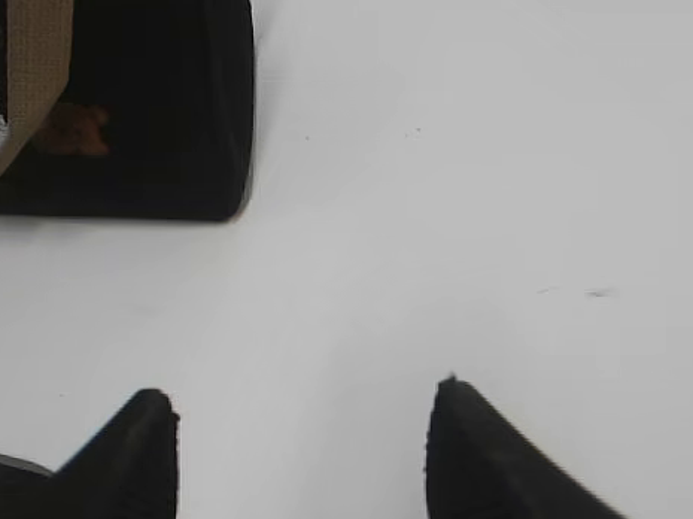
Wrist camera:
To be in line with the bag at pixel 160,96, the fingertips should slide 2.4 inches to the left.
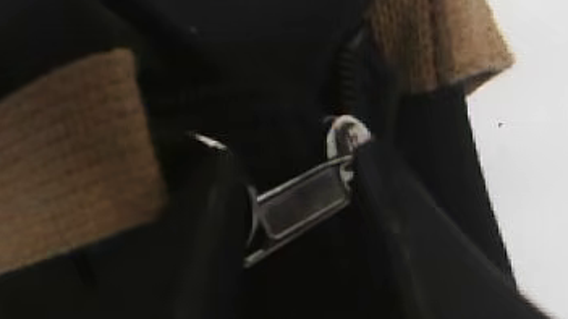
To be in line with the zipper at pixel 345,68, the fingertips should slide 0.3 inches to the right.
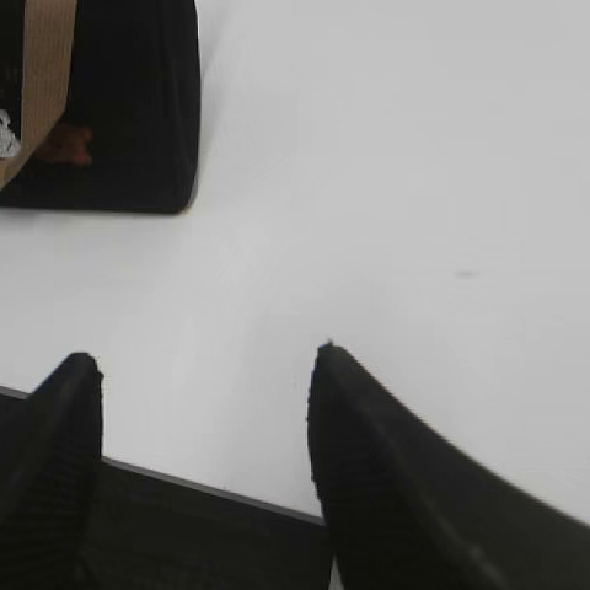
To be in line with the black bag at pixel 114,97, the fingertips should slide 2.0 inches to the left.
